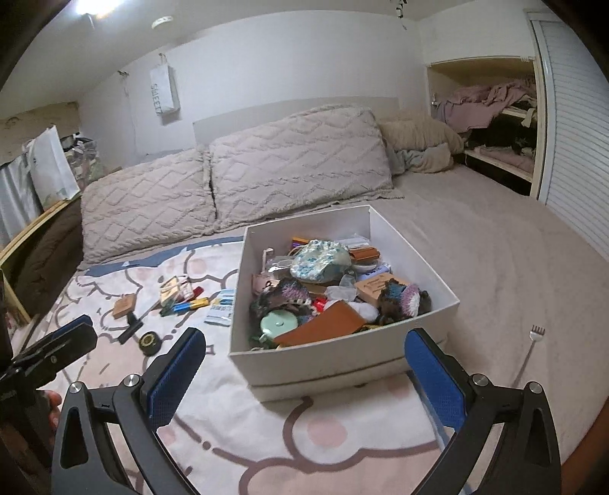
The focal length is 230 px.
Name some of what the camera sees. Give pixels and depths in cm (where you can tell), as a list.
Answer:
- small fork (531,348)
- bed (495,244): 46.5 cm

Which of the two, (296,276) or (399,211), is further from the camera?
(399,211)

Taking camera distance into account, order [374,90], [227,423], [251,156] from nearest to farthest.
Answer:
[227,423] < [251,156] < [374,90]

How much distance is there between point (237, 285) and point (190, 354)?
226 mm

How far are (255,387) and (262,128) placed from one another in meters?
0.86

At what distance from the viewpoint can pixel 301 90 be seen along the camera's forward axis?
1001mm

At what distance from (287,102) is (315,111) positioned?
1.228 feet

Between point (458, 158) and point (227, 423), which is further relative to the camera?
point (458, 158)

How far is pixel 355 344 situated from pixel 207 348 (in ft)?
0.85

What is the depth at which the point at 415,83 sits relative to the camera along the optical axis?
0.99 m

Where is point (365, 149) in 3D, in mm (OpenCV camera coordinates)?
(218, -417, 778)

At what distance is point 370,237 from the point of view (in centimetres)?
50.6

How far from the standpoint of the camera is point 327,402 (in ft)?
0.86

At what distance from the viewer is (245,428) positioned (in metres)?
0.23

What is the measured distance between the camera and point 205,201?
2.568 ft

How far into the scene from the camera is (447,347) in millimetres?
297

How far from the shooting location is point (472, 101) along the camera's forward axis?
0.73 metres

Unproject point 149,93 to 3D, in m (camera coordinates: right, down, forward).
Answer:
(-0.891, -0.955, 0.837)
